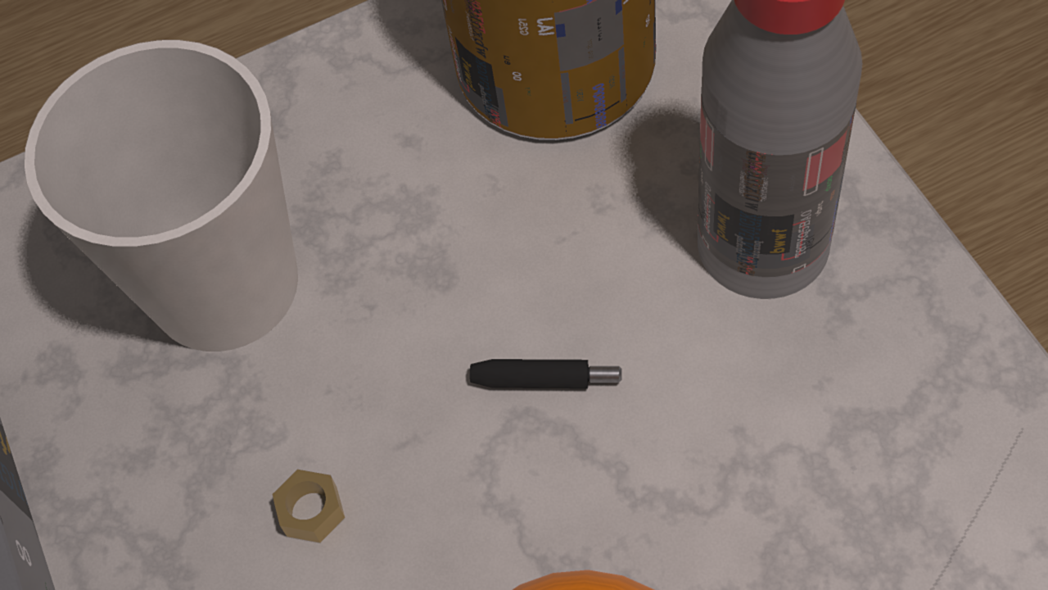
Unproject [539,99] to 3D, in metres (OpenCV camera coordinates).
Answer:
(0.005, -0.067, 0.517)

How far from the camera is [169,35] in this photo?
136.7 centimetres

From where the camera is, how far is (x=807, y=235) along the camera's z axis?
47.3cm

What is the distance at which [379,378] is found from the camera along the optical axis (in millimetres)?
502

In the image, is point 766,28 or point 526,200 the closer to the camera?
point 766,28

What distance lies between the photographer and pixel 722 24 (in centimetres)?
41.7

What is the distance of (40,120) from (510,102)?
0.158 meters

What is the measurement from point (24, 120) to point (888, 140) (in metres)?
0.751

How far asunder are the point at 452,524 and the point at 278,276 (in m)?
0.099

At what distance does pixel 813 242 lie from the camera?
1.573 feet

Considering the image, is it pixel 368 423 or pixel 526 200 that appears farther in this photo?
pixel 526 200

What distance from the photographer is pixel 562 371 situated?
487 millimetres

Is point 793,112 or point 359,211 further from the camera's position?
point 359,211

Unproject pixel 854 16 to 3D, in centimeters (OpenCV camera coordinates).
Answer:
(28.8, -24.2, 131.1)

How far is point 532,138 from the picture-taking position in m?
0.539

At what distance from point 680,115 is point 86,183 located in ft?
0.683

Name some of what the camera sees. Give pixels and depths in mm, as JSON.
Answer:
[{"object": "plug", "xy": [541, 374], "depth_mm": 487}]

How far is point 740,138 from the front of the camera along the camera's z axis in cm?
42.9
